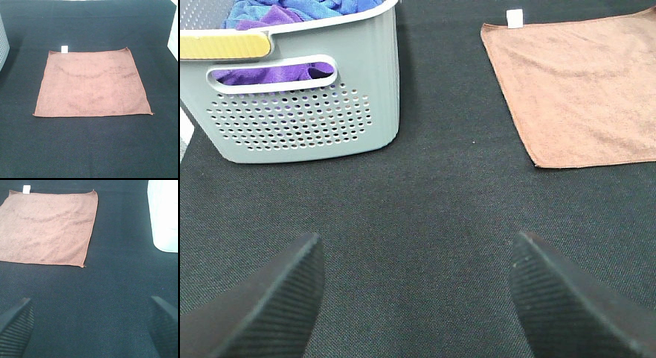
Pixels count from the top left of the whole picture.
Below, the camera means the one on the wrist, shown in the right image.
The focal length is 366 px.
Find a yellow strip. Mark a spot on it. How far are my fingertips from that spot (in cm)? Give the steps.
Where the fingertips would meet: at (416, 259), depth: about 12.1 cm
Yellow strip: at (224, 45), depth: about 32.1 cm
Forward = object depth - fingertip depth = 32.1 - 12.1 = 20.0 cm
Right of the fingertips: about -16.7 cm
Down from the fingertips: about -13.3 cm
Total distance = sqrt(forward^2 + right^2 + down^2) = sqrt(20.0^2 + (-16.7)^2 + (-13.3)^2) = 29.3 cm
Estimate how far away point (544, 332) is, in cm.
9.6
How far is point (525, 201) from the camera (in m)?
0.424
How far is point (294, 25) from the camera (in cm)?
31.9
